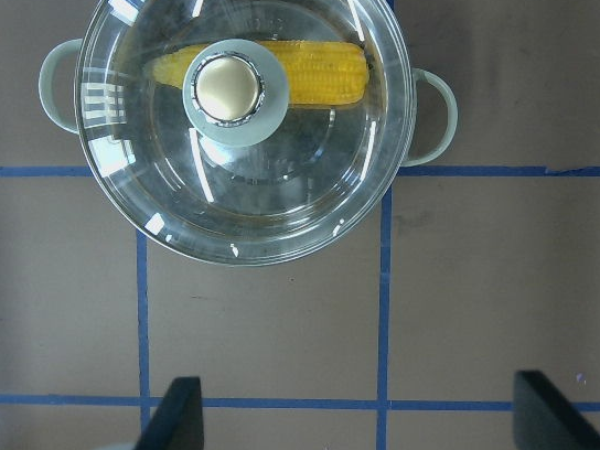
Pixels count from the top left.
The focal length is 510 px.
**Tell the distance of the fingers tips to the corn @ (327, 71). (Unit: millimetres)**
282 mm

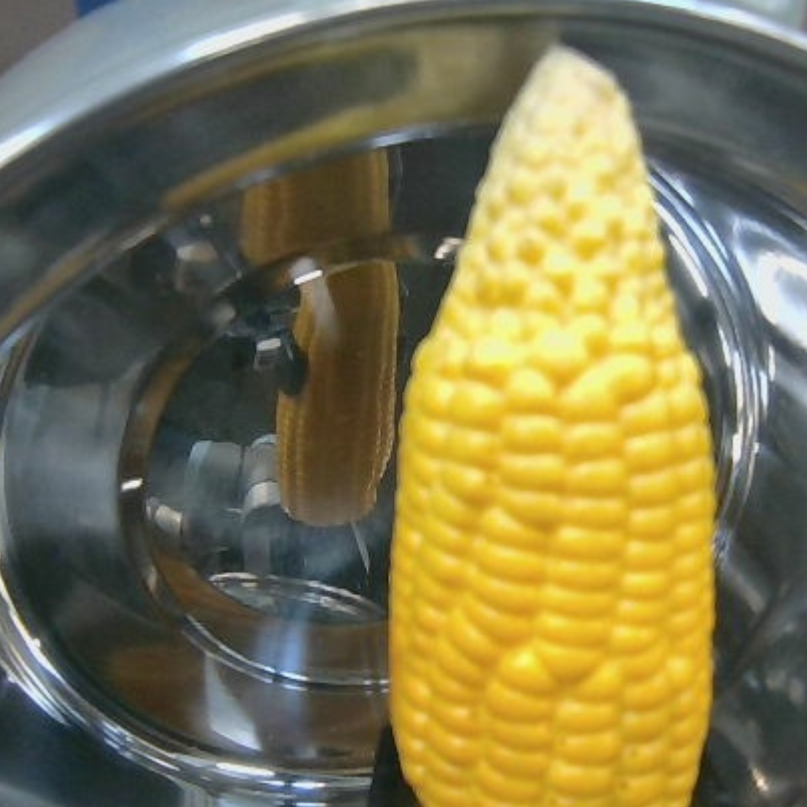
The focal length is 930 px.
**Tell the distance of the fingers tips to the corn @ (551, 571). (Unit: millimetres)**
66 mm

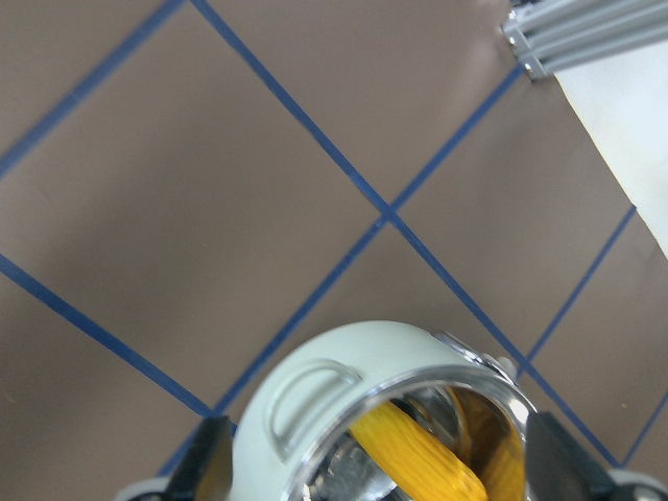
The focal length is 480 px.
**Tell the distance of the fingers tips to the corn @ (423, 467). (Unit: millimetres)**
258 mm

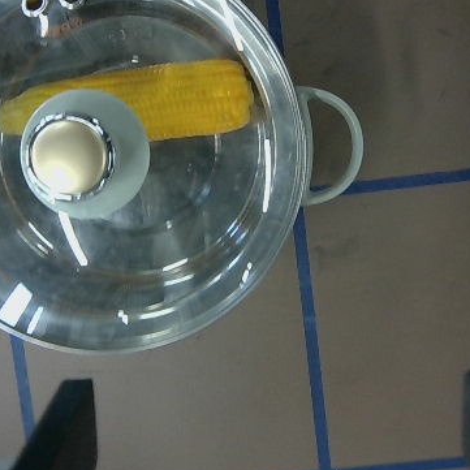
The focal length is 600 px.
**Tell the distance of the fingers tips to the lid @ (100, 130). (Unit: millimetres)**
171 mm

